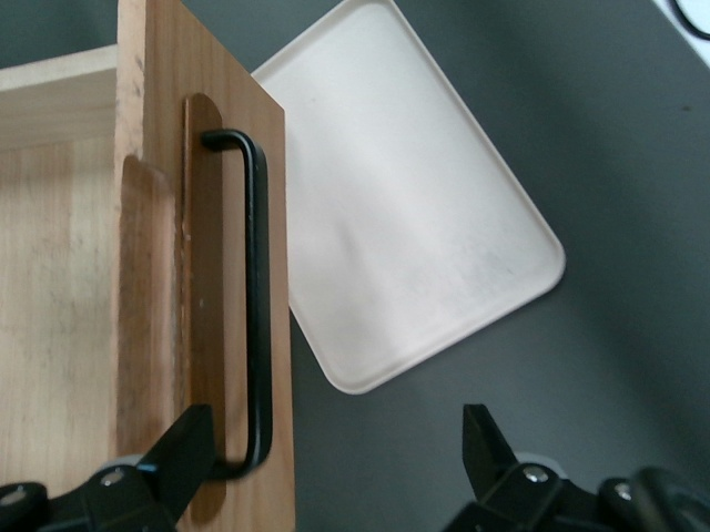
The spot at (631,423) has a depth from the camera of 37.8 centimeters.
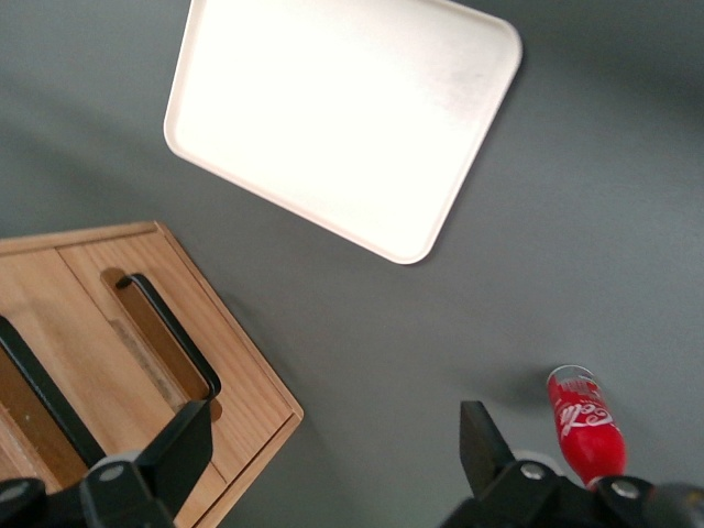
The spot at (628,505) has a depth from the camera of 8.3 centimeters.
